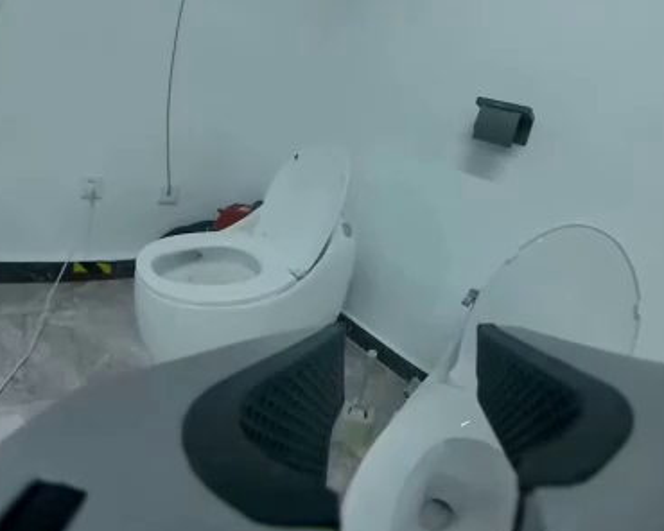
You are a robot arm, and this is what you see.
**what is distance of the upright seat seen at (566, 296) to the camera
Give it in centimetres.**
around 43.0 centimetres

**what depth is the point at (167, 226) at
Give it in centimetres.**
around 124.4 centimetres

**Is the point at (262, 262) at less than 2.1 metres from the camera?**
yes

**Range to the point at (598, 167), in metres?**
around 0.490 metres

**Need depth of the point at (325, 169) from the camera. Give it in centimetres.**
around 81.8 centimetres

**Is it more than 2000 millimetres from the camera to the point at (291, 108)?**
no

